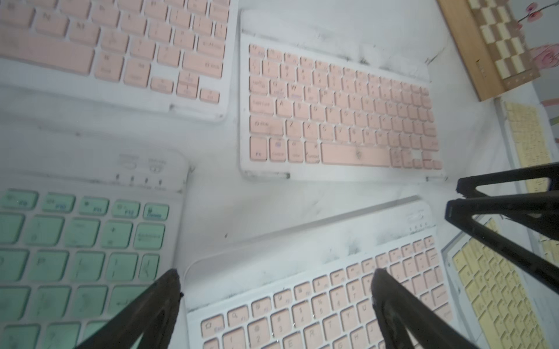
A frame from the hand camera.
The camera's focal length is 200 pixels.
sideways and up-down TCP shift to the wooden chessboard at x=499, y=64: right 12.2 inches, up 3.5 inches
L/R of the mint green keypad at x=45, y=238 w.r.t. gripper: left
TCP to the yellow keypad at x=490, y=278 along tool axis: 3.5 inches
range to the wooden chessboard: 10.7 inches
up-down alignment to the mint green keypad at x=45, y=238, tool frame: up 0.3 inches
sideways alignment to the yellow keypad at x=490, y=278: right 9.8 inches
